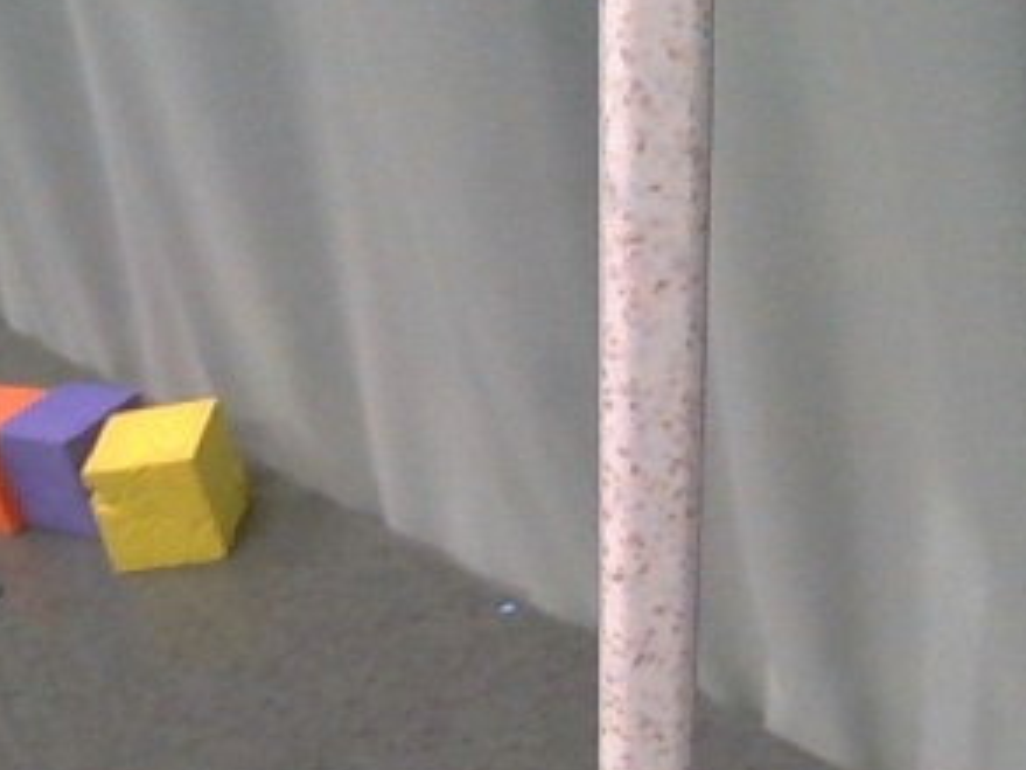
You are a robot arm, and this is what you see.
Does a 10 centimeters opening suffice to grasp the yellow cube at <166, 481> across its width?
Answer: Yes
